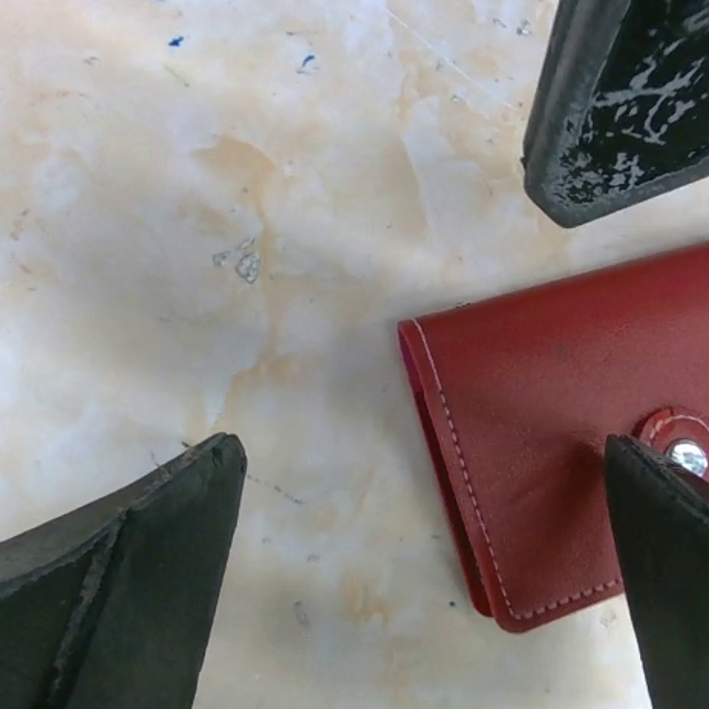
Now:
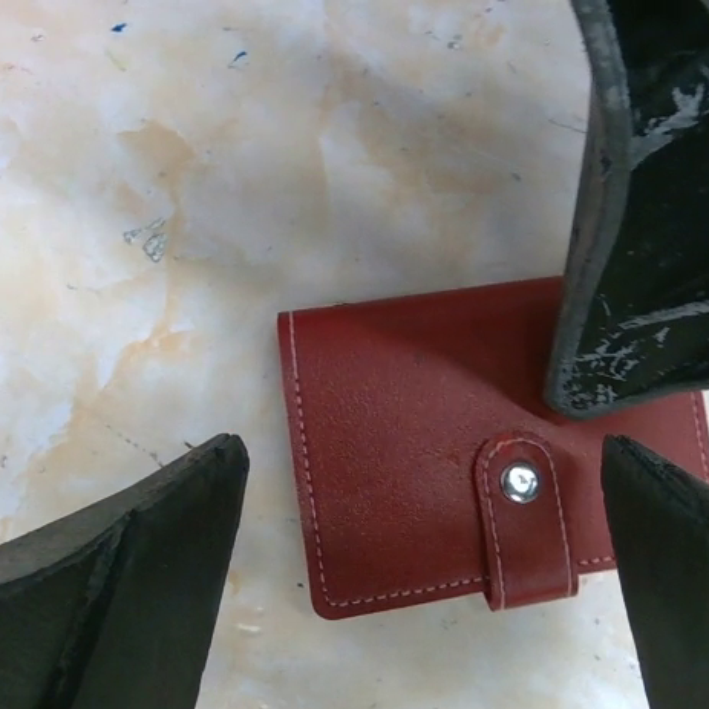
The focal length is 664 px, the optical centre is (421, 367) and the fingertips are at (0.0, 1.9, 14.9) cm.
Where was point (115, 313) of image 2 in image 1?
[215, 342]
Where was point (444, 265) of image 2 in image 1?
[548, 255]
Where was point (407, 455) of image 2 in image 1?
[566, 450]
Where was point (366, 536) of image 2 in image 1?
[541, 540]
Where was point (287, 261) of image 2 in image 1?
[388, 268]
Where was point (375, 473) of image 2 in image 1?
[538, 474]
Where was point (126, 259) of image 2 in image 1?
[219, 284]
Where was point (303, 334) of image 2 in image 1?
[432, 340]
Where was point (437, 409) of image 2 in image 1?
[587, 399]
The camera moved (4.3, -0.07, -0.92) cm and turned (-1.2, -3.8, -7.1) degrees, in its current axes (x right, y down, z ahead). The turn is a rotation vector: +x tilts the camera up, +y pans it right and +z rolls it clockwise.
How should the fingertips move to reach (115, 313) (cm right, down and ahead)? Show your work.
Match in image 1: (215, 342)
Lens distortion: small
Without the rotation = (215, 342) rotated by (1.2, 3.8, 7.1) degrees = (267, 306)
Disparity in x = 267 - 115 = 152 px
Pixels from centre = 267 - 421 = -154 px
Depth = (focal length * move right - pixels from centre * move ahead) / disparity = (664 * 4.3 - (-154) * (-0.92)) / 152 = (2855.2 - 141.68) / 152 = 2713.52 / 152 = 17.9 cm
Right of the camera = (x - centre x) * depth / focal length = (115 - 421) * 17.9 / 664 = -8.2 cm
Down from the camera = (y - centre y) * depth / focal length = (313 - 367) * 17.9 / 664 = -1.5 cm
From the fingertips = (right, down, depth) - fingertips = (-8.2, -1.5, 17.9) - (0.0, 1.9, 14.9) = (-8.2, -3.4, 3.0) cm
Between the fingers? no
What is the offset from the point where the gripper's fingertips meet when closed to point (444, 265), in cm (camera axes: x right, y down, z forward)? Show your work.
Match in image 1: (548, 255)
Lens distortion: small
Without the rotation = (548, 255) rotated by (1.2, 3.8, 7.1) degrees = (609, 258)
Disparity in x = 609 - 444 = 165 px
Pixels from centre = 609 - 421 = 188 px
Depth = (focal length * move right - pixels from centre * move ahead) / disparity = (664 * 4.3 - 188 * (-0.92)) / 165 = (2855.2 - (-172.96)) / 165 = 3028.16 / 165 = 18.4 cm
Right of the camera = (x - centre x) * depth / focal length = (444 - 421) * 18.4 / 664 = 0.6 cm
Down from the camera = (y - centre y) * depth / focal length = (265 - 367) * 18.4 / 664 = -2.8 cm
From the fingertips = (right, down, depth) - fingertips = (0.6, -2.8, 18.4) - (0.0, 1.9, 14.9) = (0.6, -4.7, 3.5) cm
Between the fingers? no
